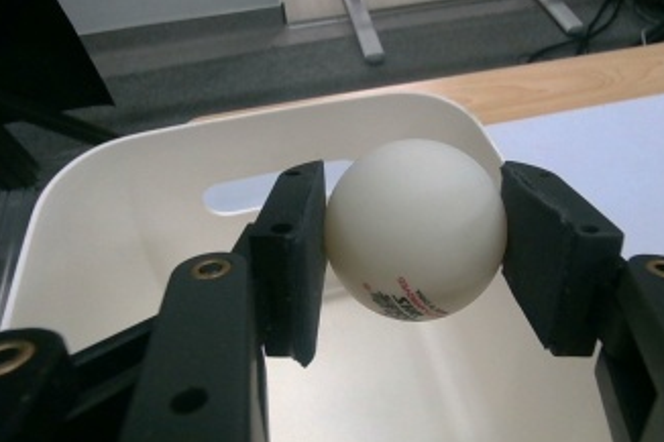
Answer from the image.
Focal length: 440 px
<question>Planning a pinch grasp: is the white ball at (416, 210) narrower than the 80 mm finger gap?</question>
<answer>Yes</answer>
